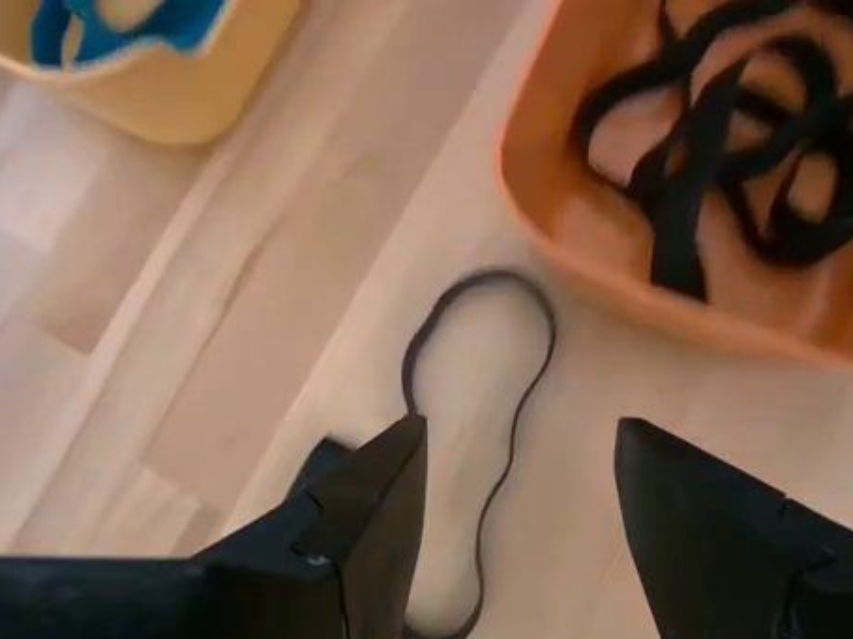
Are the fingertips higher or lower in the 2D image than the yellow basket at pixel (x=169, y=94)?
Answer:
Lower.
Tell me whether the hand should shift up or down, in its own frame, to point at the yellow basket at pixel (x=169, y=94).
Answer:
Up.
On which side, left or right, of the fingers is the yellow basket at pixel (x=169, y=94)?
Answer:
Left.
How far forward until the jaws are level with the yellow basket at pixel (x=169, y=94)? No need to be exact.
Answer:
0.15 meters.
